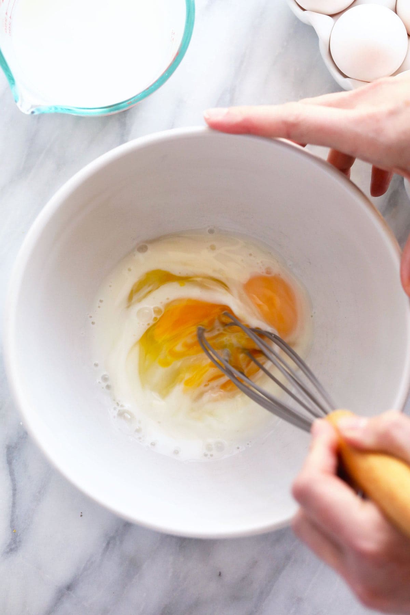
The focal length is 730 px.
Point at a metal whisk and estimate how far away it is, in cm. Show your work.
Position in the image: (289, 371)
Endpoints: (199, 326), (326, 415)
Size in pixels = sqrt((326 - 199)^2 + (415 - 326)^2) = 155 px
True size ≈ 9.0 cm
Depth = focal length * true size / size in pixels = 730 * 9.0 / 155 = 42.4 cm
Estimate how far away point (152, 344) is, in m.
0.47
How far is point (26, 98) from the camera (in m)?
0.41
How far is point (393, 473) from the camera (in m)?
0.30
